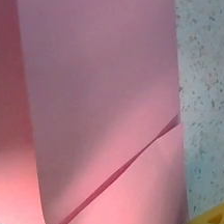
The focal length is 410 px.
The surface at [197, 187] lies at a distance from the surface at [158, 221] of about 3 cm.
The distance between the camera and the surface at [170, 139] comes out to 17 cm.
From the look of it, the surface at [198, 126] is 19 cm from the camera.
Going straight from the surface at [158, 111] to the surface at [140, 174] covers 3 cm.
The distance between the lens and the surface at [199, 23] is 18 cm.
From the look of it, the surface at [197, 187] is 19 cm from the camera.
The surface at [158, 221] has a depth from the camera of 17 cm.
